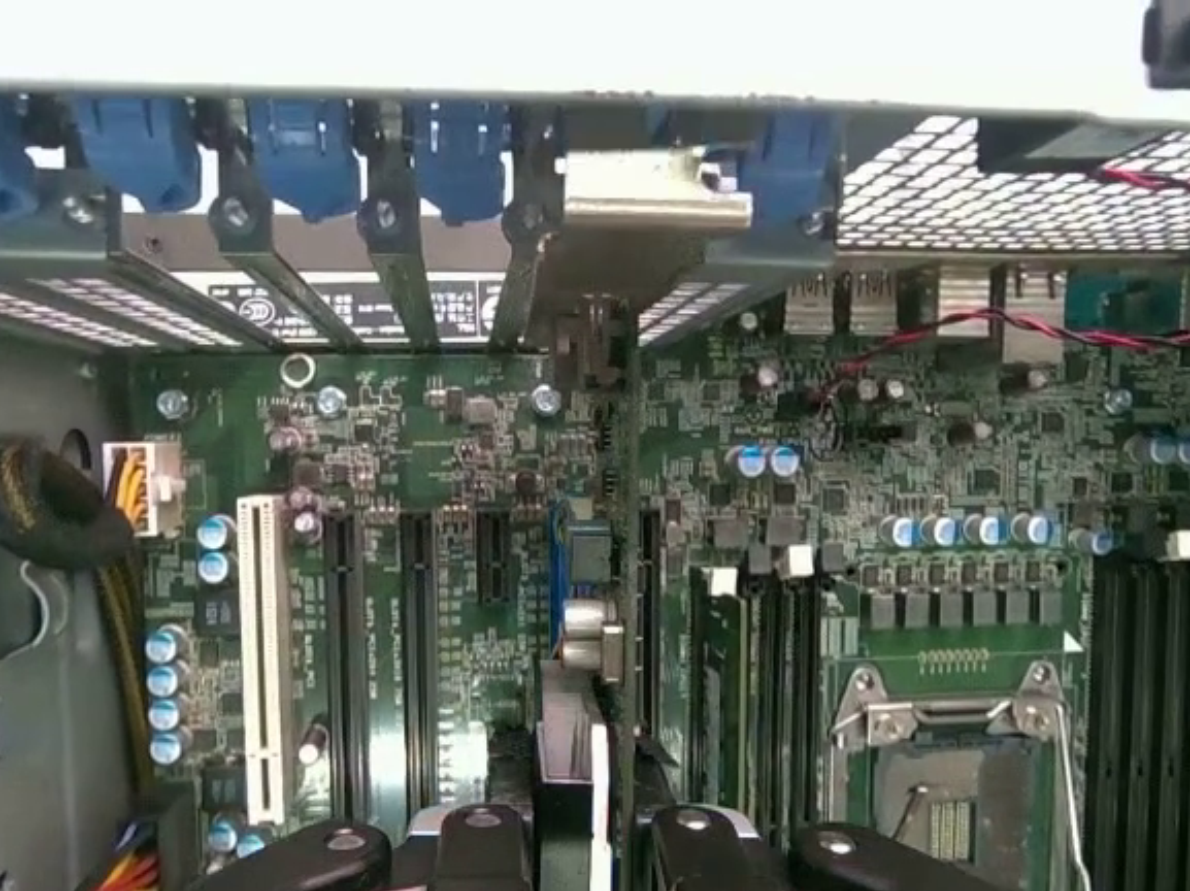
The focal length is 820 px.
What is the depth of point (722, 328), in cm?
22.7
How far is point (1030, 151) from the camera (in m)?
0.095
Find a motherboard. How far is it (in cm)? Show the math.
Location: (877, 520)
Edges: (144, 550), (1091, 598)
Size in pixels = √((1091 − 144)² + (598 − 550)²) = 948 px
Actual size ≈ 27.5 cm
Distance from the camera = focal length × actual size ÷ size in pixels = 820 × 27.5 ÷ 948 = 23.8 cm
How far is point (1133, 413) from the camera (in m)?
0.240
